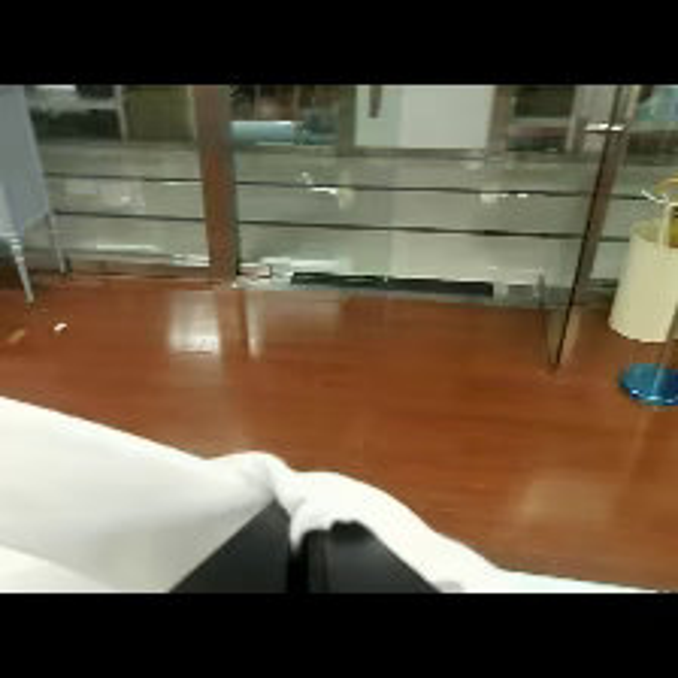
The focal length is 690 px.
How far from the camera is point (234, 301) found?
2.01 metres

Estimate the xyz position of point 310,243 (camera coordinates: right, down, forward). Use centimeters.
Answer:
(4.8, -40.1, 208.8)

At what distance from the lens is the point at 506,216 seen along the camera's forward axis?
190.5 centimetres

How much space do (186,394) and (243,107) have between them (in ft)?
2.74

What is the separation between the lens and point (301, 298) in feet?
6.60

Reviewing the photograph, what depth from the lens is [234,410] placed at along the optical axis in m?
1.56

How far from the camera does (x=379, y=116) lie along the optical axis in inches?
71.96

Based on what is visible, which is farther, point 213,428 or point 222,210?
point 222,210

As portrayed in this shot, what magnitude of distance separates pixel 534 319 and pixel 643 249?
311 millimetres

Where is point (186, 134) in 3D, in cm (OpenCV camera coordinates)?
(-30.9, -69.2, 198.2)

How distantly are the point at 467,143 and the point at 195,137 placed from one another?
75.8 cm

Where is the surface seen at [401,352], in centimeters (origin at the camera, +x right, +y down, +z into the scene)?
(26.8, -6.1, 174.4)

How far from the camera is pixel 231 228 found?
2106 mm

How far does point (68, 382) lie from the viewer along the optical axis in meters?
1.68

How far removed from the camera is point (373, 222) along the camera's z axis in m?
2.00

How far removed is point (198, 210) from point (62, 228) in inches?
18.79

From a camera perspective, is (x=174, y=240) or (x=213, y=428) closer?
(x=213, y=428)

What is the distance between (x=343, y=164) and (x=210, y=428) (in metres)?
0.88

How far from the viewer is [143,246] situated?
222.9cm

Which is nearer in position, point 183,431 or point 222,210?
point 183,431

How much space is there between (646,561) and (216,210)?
1.47 m
